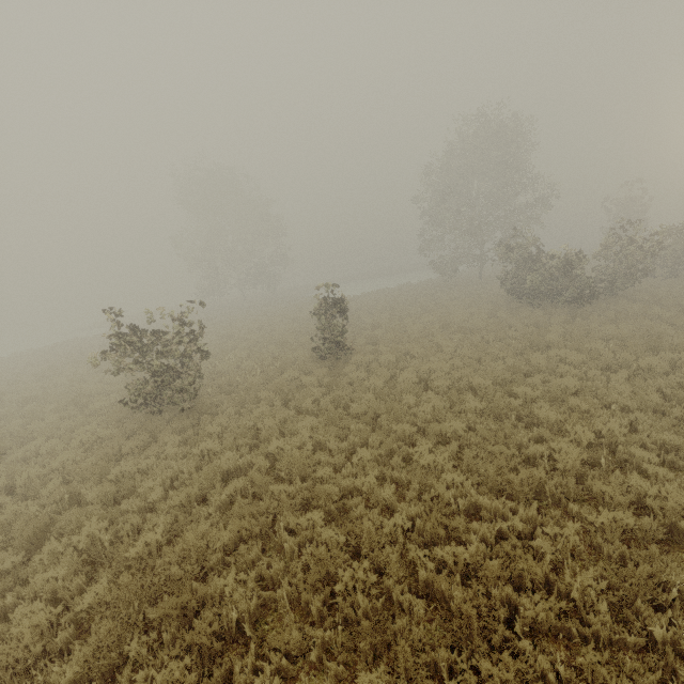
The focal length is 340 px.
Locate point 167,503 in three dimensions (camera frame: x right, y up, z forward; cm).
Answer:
(-360, -334, 705)

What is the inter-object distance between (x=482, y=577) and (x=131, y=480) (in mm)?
7668

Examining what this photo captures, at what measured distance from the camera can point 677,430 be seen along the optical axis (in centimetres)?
721

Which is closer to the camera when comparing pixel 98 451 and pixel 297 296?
pixel 98 451

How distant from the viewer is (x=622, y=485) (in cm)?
596

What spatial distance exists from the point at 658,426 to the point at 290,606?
8.24 metres

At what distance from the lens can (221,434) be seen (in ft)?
32.3

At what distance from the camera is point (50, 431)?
38.2 ft

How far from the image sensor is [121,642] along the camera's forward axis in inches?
177

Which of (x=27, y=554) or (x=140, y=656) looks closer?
(x=140, y=656)

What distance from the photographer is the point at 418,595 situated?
4840 mm

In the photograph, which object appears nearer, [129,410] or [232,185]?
[129,410]

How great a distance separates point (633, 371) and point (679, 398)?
2.04 metres

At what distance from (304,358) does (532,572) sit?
1258 cm

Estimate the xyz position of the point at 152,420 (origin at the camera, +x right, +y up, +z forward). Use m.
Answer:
(-6.25, -2.59, 11.27)

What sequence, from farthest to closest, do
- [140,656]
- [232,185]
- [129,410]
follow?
1. [232,185]
2. [129,410]
3. [140,656]

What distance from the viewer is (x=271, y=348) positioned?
18.7 m

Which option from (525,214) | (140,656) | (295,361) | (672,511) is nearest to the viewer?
(140,656)

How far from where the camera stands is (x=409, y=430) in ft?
27.1

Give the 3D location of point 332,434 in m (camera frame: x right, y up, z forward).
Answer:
(-0.24, -2.46, 9.12)
